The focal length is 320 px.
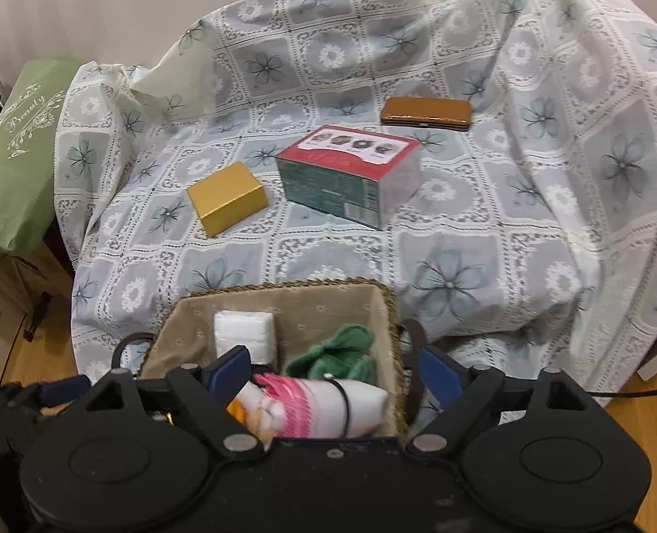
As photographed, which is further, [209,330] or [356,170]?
[209,330]

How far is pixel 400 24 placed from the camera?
438mm

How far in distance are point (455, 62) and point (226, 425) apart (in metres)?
0.59

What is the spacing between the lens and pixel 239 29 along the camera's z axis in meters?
0.45

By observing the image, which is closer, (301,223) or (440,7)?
(301,223)

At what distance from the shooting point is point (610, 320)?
0.23 metres

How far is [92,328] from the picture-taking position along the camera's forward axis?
36.9 centimetres

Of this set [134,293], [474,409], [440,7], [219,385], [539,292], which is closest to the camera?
[474,409]

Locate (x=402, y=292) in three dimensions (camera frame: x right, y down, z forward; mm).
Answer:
(70, 25, 302)

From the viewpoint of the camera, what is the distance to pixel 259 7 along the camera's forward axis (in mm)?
431

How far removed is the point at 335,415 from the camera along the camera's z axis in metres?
0.18

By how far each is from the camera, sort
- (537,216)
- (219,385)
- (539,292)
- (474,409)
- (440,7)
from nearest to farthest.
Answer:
(474,409), (219,385), (539,292), (537,216), (440,7)

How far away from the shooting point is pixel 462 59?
0.43 metres

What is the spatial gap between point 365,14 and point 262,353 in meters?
0.54

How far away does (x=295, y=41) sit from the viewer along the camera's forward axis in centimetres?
47.1

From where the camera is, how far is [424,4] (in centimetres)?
41.1

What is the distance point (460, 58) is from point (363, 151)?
1.036ft

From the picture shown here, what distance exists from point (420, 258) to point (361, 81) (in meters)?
0.39

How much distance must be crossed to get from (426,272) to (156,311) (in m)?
0.30

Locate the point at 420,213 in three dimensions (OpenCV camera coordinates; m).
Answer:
(0.099, -0.058, 0.339)

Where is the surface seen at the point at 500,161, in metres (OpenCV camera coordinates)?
(0.232, -0.144, 0.378)

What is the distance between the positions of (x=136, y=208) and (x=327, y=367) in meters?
0.40
